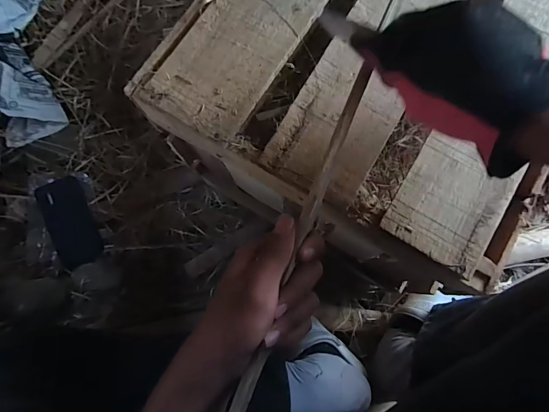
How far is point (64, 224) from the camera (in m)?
0.695
